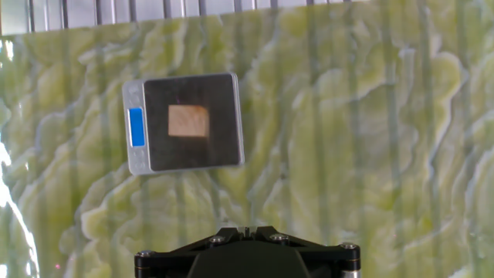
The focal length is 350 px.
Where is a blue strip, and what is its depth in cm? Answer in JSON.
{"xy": [134, 111], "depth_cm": 38.5}
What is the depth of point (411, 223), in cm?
38.4
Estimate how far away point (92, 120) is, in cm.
40.0
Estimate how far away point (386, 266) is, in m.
0.386
